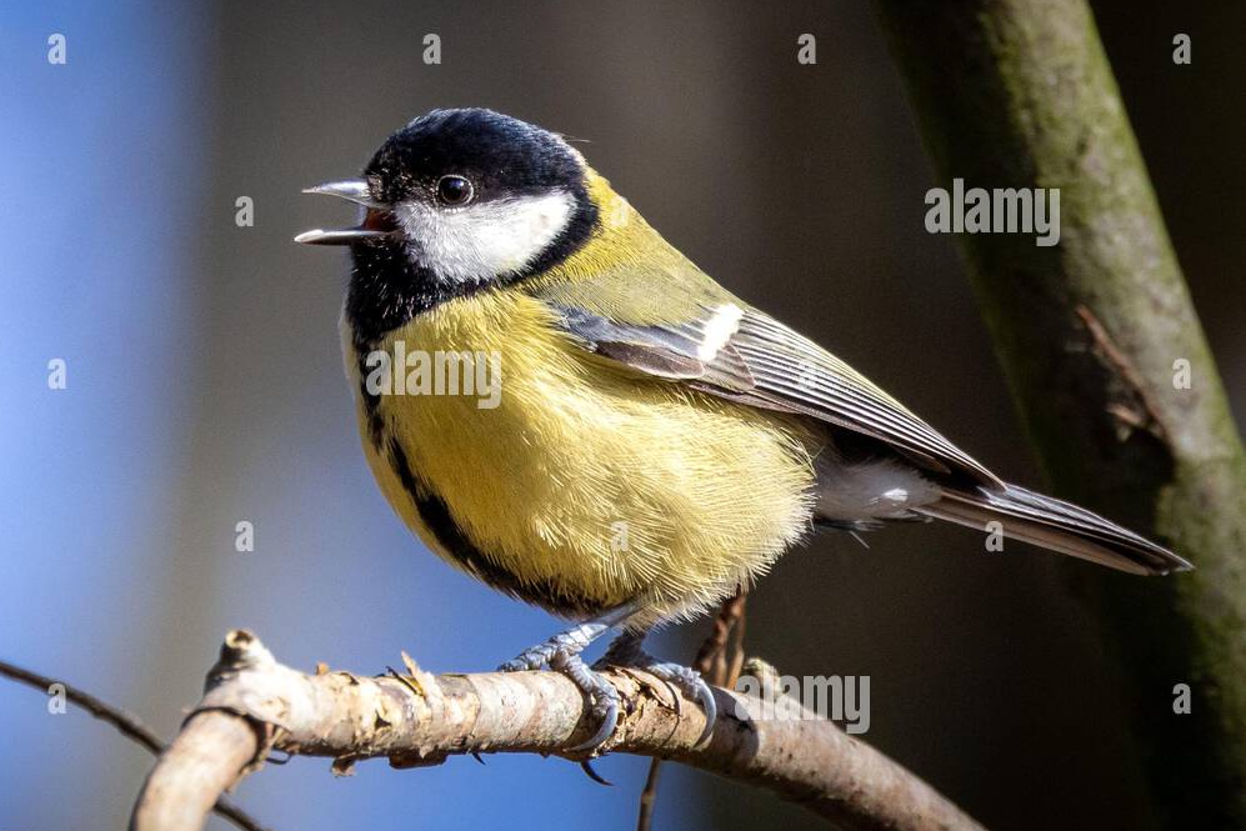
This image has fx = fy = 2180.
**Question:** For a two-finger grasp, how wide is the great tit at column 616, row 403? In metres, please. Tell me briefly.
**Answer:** Looks like 0.062 meters.

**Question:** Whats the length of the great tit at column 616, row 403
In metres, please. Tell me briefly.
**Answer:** 0.130 meters.

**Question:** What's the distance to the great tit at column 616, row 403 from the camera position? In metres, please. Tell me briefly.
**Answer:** Depth: 0.298 meters.

